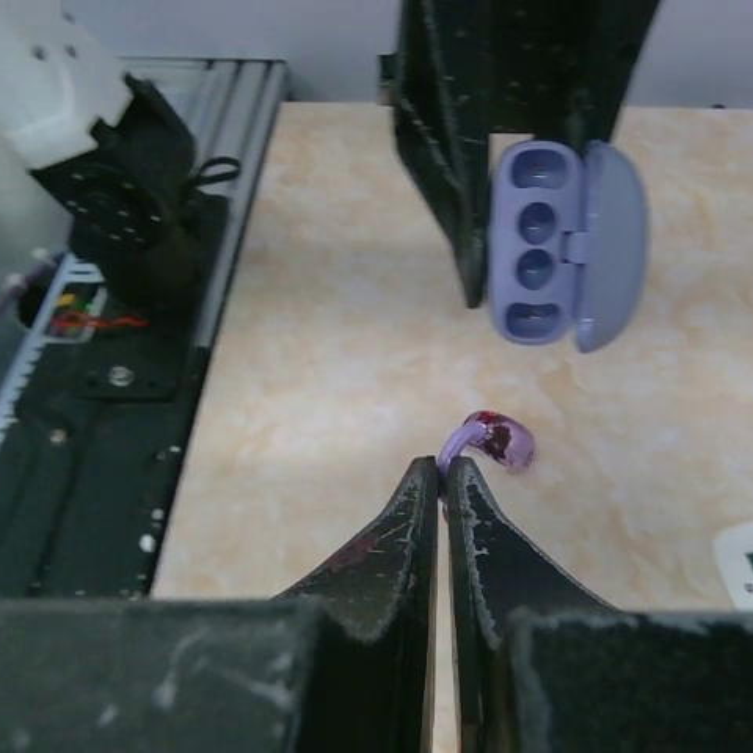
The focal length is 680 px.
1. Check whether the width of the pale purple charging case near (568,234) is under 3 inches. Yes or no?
yes
